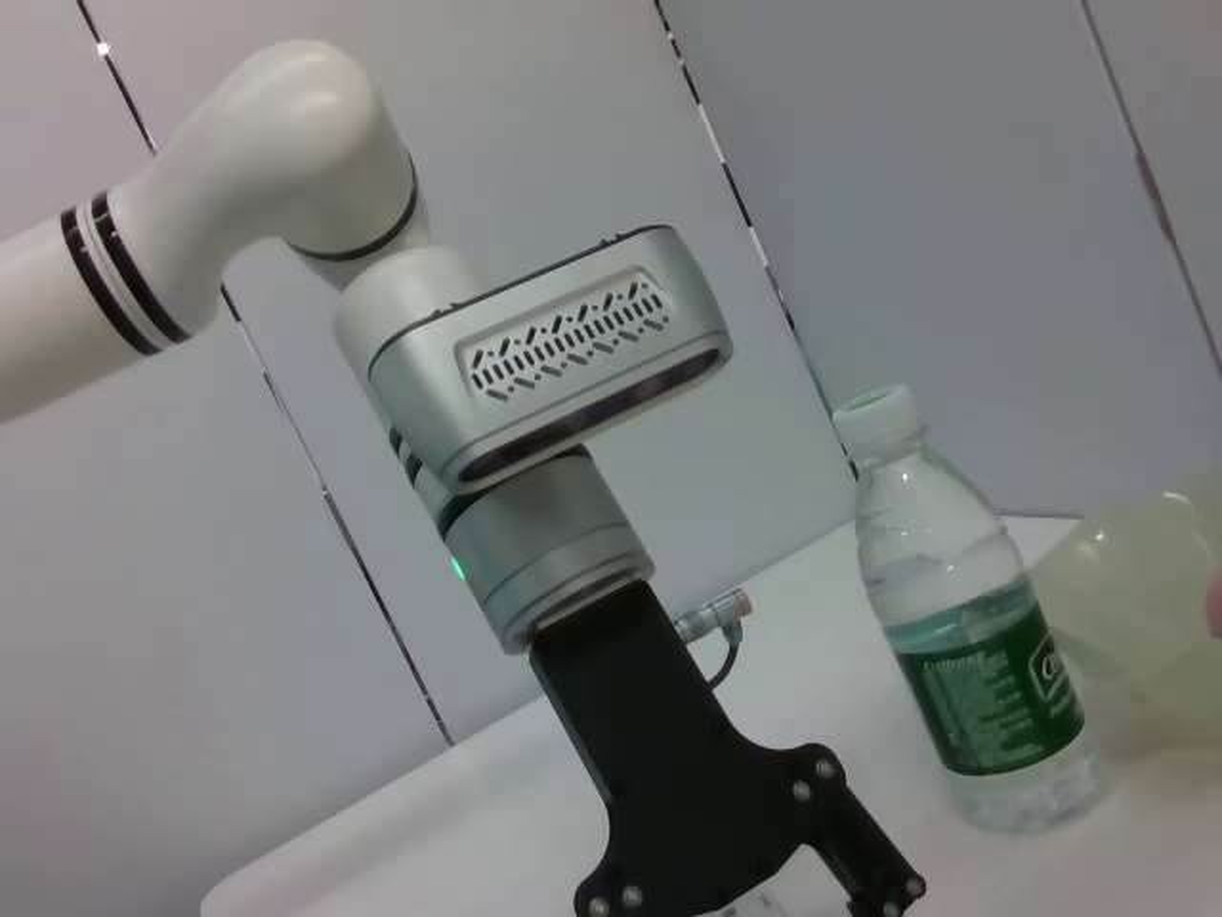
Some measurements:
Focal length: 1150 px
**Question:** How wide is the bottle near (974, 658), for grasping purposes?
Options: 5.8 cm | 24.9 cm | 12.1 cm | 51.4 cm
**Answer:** 5.8 cm

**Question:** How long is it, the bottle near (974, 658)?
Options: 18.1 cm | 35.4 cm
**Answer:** 18.1 cm

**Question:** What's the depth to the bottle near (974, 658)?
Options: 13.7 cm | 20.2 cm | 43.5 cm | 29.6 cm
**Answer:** 43.5 cm

